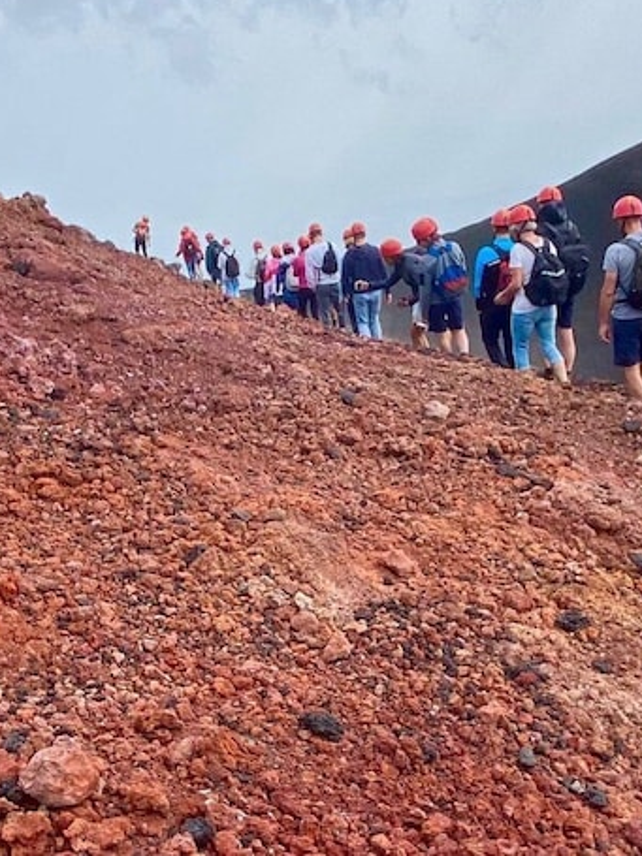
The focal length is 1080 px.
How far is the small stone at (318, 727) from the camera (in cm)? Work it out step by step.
Opposite edges: (299, 717), (344, 733)
Real span ≈ 13.5 cm
Apparent span = √((344 - 299)² + (733 - 717)²) = 48 px
Depth = focal length × real span / apparent span = 1080 × 13.5 / 48 = 303.8 cm
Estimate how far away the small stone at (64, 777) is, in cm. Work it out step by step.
Opposite edges: (19, 772), (102, 772)
Real span ≈ 20.0 cm
Apparent span = 102 - 19 = 83 px
Depth = focal length × real span / apparent span = 1080 × 20.0 / 83 = 260.2 cm
